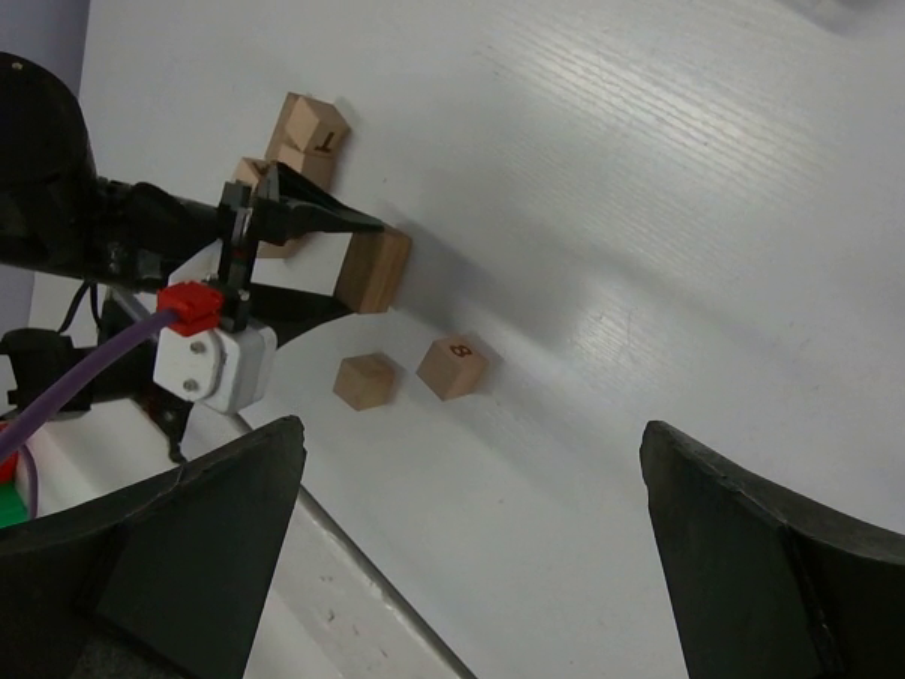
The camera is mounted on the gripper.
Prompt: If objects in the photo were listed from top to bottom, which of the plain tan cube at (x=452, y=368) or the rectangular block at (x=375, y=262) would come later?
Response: the plain tan cube

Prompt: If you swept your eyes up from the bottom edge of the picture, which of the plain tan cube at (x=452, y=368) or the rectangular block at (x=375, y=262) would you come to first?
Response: the plain tan cube

